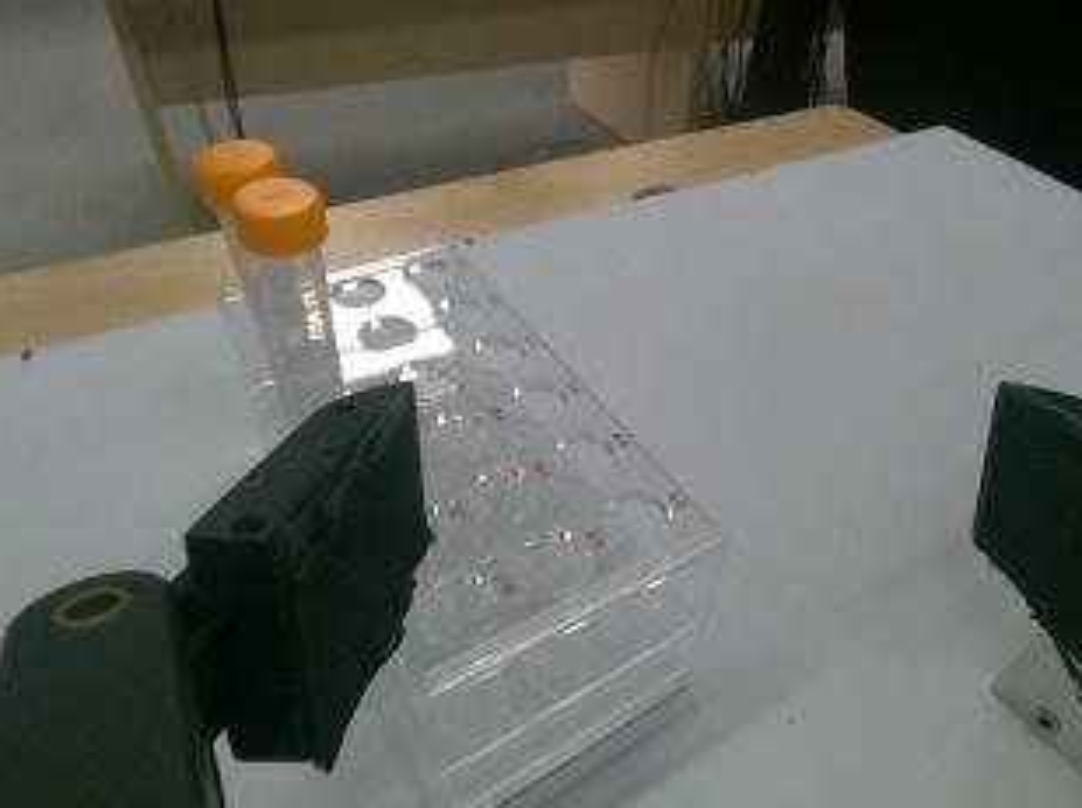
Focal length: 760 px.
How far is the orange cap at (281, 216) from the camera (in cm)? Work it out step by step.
Physical span: about 2.0 cm
Edge pixels: (238, 224), (324, 209)
Span in the image = sqrt((324 - 238)^2 + (224 - 209)^2) = 87 px
Depth = focal length * physical span / span in the image = 760 * 2.0 / 87 = 17.5 cm
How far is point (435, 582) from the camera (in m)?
0.169
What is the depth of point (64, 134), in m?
1.927
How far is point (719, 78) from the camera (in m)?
1.759
